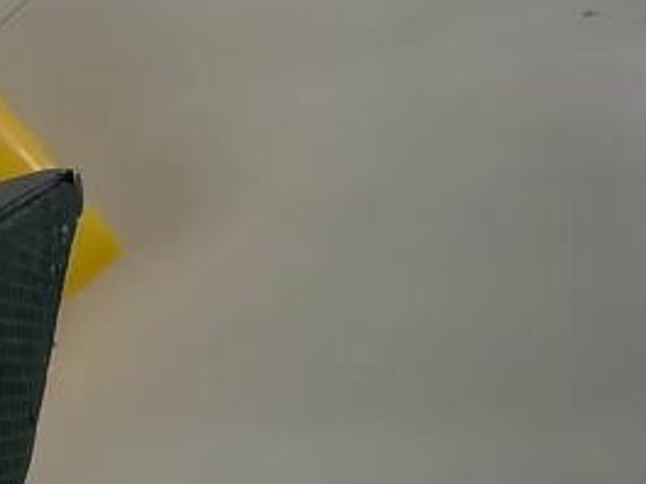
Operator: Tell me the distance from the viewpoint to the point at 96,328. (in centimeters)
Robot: 20.8 centimeters
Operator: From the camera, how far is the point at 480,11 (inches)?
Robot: 9.8 inches
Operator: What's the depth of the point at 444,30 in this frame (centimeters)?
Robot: 24.7 centimeters
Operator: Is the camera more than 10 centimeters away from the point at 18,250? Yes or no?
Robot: no
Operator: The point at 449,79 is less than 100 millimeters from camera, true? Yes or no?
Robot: no
